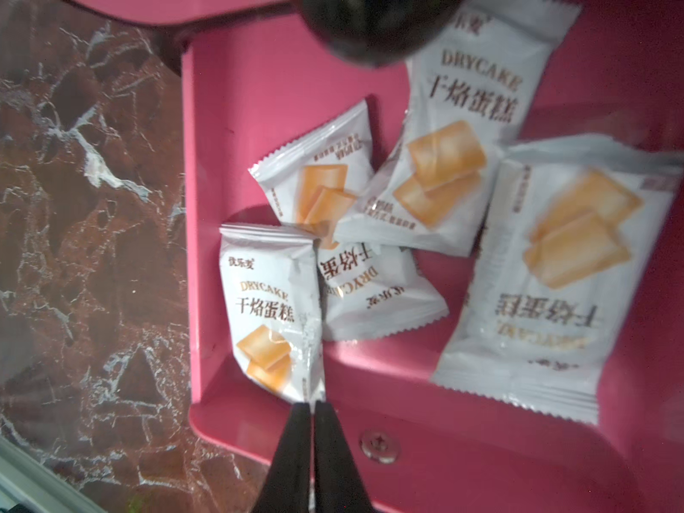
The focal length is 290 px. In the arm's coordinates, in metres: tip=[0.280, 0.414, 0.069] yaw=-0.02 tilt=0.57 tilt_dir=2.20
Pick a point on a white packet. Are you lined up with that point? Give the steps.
White packet: at (586, 193)
Spot straight below the gripper: (346, 363)
Error right in the picture ≈ 0.076 m
Error up in the picture ≈ 0.068 m
Picture right, in the arm's axes = (cos(yaw), sin(yaw)) = (cos(-0.02), sin(-0.02)) = (1.000, -0.020)
Picture up, in the arm's axes = (-sin(yaw), cos(yaw)) = (0.020, 1.000)
Move = error right * picture right + error up * picture up = 0.076 * (1.000, -0.020) + 0.068 * (0.020, 1.000) = (0.077, 0.066) m
New position = tip + move = (0.280, 0.414) + (0.077, 0.066) = (0.357, 0.480) m
Length of the move = sqrt(0.077^2 + 0.066^2) = 0.101 m
Lined up (within 0.02 m)? 0.101 >= 0.02, so no
